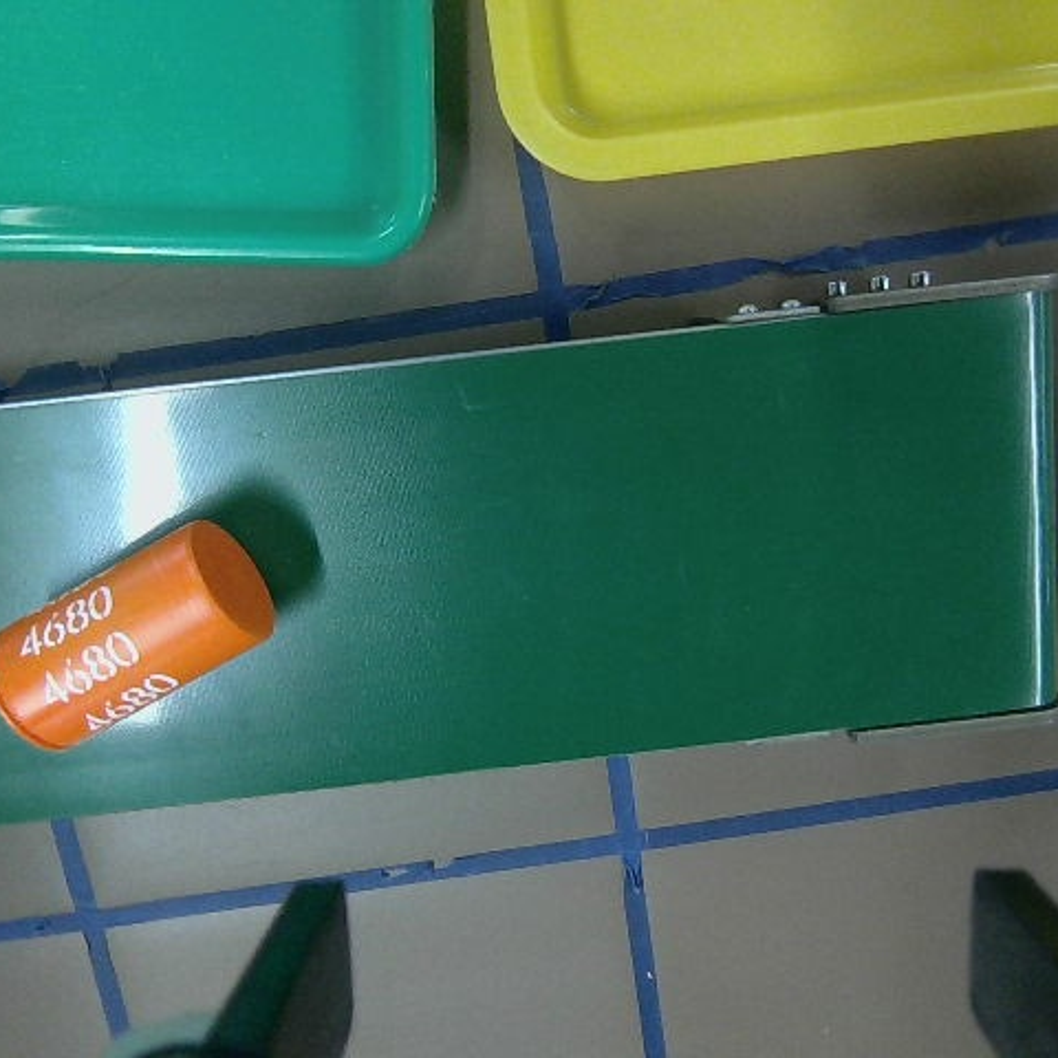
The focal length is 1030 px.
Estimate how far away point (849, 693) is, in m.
0.37
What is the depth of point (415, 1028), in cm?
47.9
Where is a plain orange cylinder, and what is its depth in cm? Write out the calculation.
Location: (179, 607)
Opposite edges: (92, 577), (161, 698)
Apparent size = √((161 - 92)² + (698 - 577)²) = 139 px
Physical size ≈ 4.6 cm
Depth = focal length × physical size / apparent size = 1030 × 4.6 / 139 = 34.1 cm
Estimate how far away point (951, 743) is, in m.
0.45
